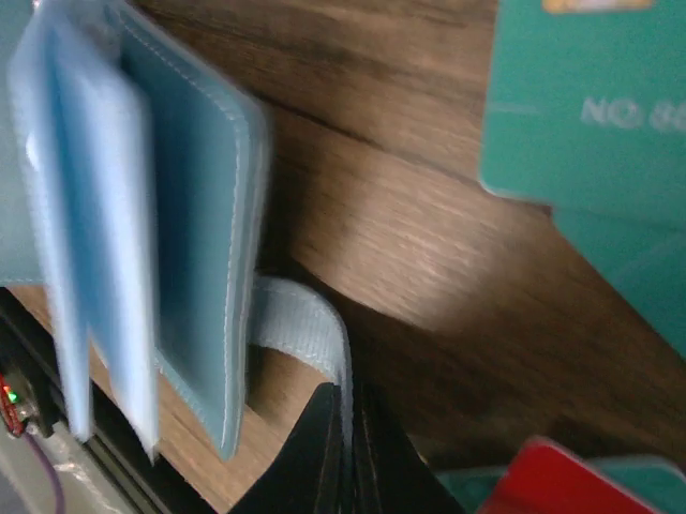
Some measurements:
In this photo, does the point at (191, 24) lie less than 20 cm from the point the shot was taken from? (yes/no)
Yes.

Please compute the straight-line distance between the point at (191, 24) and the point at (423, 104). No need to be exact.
6 cm.

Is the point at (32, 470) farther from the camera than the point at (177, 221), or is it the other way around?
The point at (32, 470).

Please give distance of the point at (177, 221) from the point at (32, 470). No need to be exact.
57 cm.

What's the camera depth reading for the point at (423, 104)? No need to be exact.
6 cm.

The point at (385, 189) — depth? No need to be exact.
7 cm.

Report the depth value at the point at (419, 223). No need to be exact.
7 cm.

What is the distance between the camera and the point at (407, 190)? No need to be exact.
7 cm.

